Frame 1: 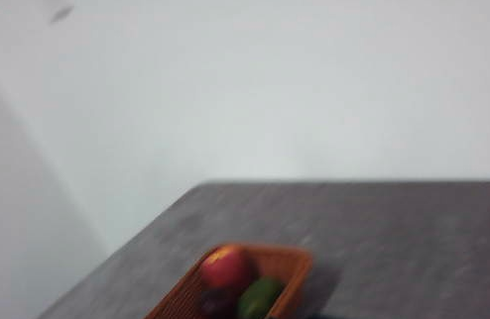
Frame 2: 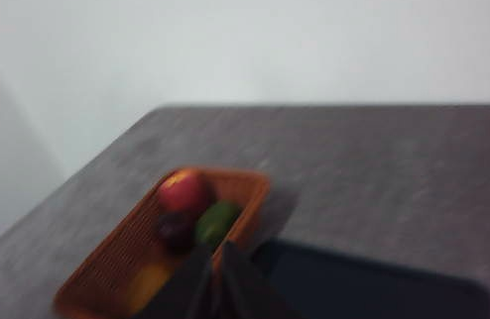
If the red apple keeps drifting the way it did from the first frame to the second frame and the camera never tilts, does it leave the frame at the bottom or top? top
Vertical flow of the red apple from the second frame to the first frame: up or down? down
